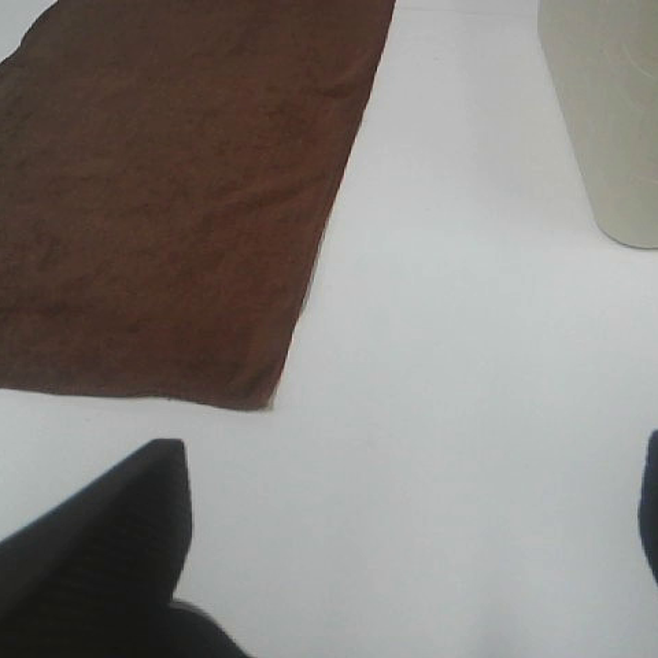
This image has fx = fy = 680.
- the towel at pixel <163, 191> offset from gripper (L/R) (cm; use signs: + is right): -17
